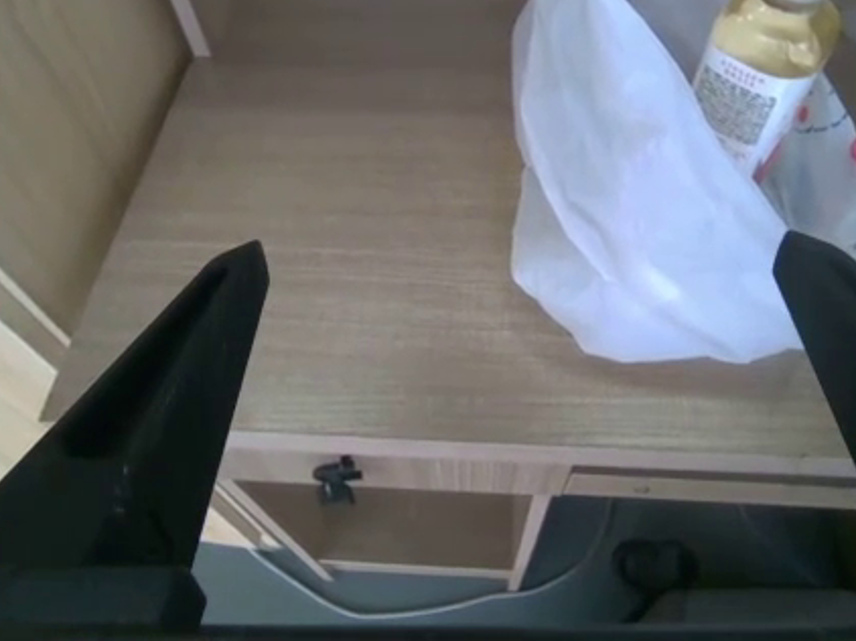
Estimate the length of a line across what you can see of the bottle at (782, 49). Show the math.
Physical span ≈ 6.0 cm
Edges: (721, 16), (820, 70)
Apparent span = √((820 - 721)² + (70 - 16)²) = 113 px
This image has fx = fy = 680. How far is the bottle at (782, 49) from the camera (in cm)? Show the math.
Depth = focal length × physical span / apparent span = 680 × 6.0 / 113 = 36.1 cm
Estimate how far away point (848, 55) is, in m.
0.548
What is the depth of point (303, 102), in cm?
51.9
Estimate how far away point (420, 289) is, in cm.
42.3
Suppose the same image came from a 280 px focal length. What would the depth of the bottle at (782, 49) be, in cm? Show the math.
Depth = focal length × physical span / apparent span = 280 × 6.0 / 113 = 14.9 cm
